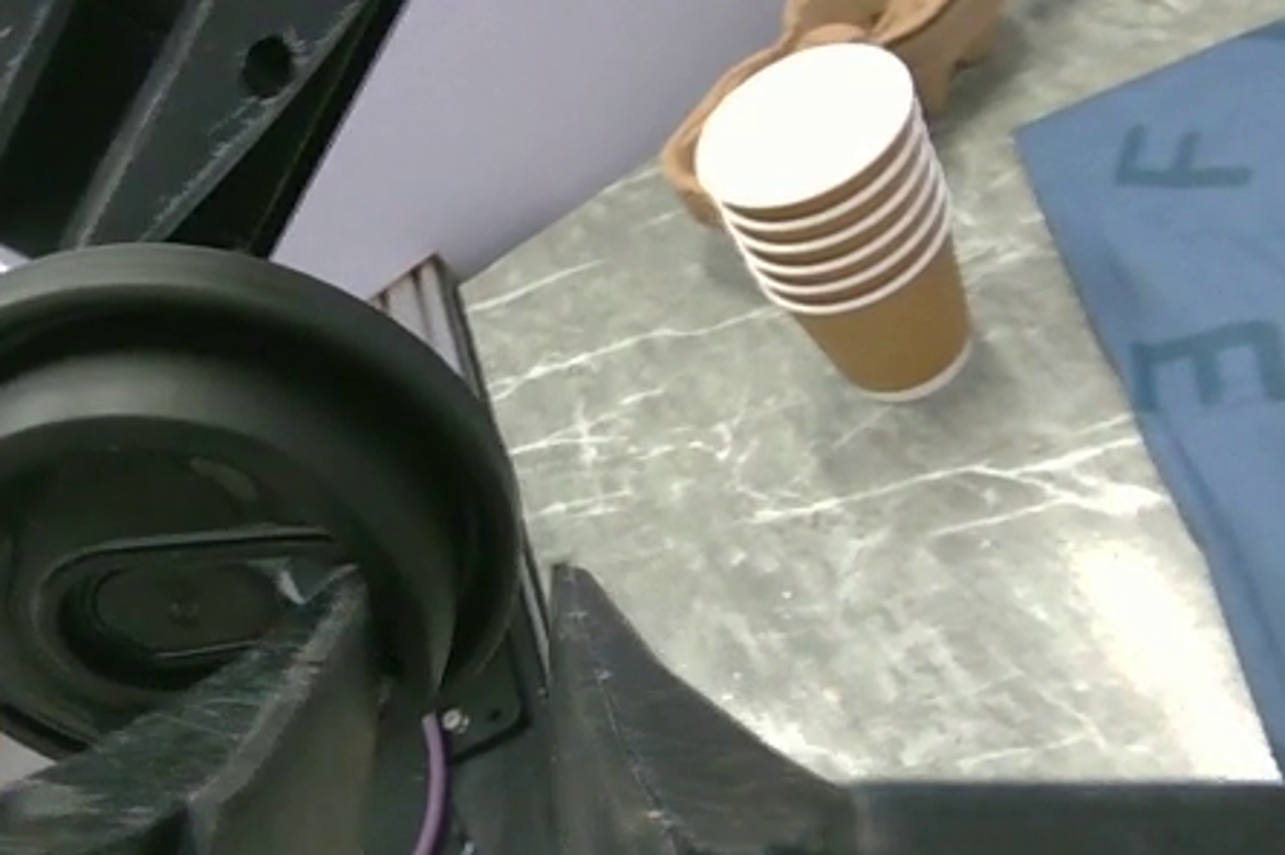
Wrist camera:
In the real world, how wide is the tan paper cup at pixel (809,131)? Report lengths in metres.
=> It's about 0.088 m across.
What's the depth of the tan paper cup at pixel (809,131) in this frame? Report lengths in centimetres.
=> I'd estimate 45.4 cm.
